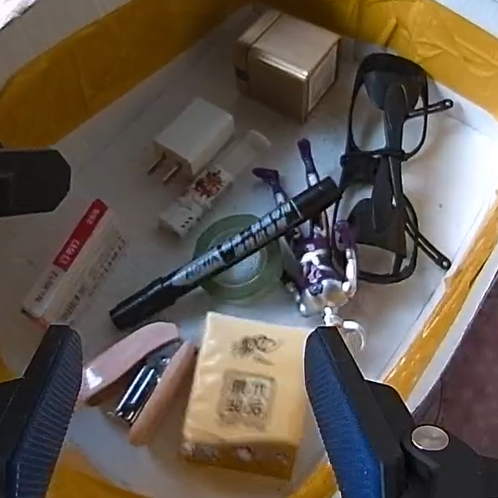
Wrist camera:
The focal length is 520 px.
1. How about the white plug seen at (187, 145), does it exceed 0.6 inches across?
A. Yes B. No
A. Yes
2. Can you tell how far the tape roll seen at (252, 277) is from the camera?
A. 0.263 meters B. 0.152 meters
A. 0.263 meters
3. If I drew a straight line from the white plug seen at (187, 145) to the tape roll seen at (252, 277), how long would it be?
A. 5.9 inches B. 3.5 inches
B. 3.5 inches
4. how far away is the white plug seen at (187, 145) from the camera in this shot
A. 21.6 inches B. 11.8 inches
B. 11.8 inches
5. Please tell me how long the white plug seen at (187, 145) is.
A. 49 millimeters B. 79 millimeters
A. 49 millimeters
